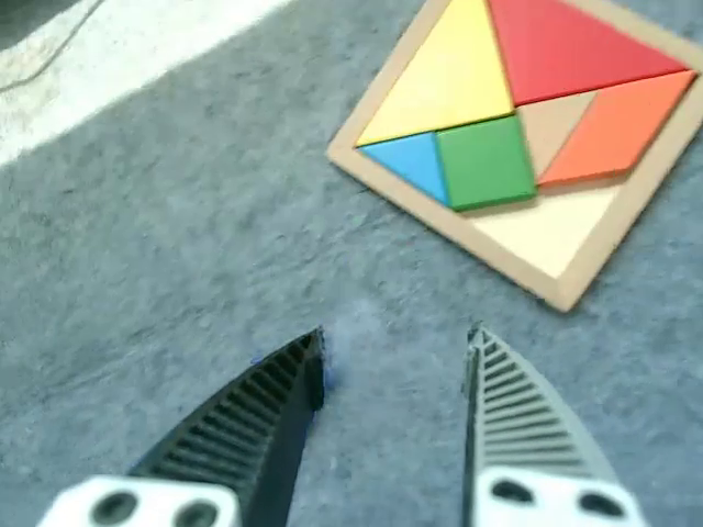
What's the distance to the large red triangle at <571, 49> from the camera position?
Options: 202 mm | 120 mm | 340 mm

202 mm

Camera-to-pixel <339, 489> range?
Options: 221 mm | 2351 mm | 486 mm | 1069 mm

221 mm

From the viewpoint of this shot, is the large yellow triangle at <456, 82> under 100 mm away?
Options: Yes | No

No

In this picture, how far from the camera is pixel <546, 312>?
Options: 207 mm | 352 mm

207 mm

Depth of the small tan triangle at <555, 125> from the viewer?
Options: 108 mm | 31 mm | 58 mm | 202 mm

202 mm

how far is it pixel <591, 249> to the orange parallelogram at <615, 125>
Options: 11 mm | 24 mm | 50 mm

50 mm

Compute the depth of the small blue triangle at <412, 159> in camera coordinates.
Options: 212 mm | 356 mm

212 mm

